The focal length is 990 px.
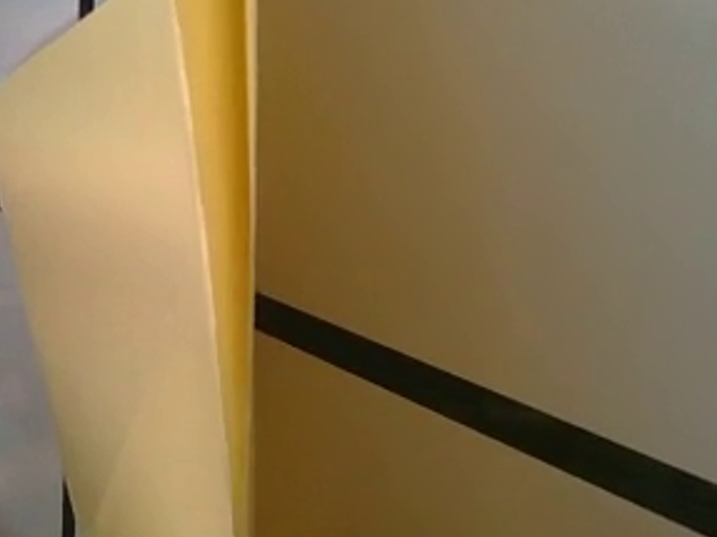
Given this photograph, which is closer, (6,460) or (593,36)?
(593,36)

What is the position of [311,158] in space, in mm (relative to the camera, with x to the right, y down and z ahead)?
(-5, -11, 96)

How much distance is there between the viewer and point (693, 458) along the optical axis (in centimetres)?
7.2

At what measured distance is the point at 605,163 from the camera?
0.244 ft

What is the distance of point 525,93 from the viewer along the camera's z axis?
0.08 m

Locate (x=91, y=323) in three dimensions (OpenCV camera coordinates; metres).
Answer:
(-0.035, 0.007, 0.127)

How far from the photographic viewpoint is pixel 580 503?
7.9 centimetres

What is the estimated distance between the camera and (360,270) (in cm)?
9.3

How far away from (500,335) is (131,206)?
0.177ft

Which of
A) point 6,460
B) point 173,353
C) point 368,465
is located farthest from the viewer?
point 6,460

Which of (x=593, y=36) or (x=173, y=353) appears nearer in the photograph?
(x=593, y=36)

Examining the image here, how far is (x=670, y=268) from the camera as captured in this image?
7.2cm

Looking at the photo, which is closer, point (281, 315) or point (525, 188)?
point (525, 188)

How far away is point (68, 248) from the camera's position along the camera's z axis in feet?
0.42

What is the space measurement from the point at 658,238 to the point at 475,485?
0.03m

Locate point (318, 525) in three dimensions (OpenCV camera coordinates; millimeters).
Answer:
(-4, 26, 101)

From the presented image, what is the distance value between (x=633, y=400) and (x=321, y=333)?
0.108 ft

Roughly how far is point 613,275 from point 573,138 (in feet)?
0.04

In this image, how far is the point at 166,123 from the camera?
11.1 centimetres

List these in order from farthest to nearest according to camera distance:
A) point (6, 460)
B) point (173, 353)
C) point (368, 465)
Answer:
point (6, 460)
point (173, 353)
point (368, 465)

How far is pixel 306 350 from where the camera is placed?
3.91 inches
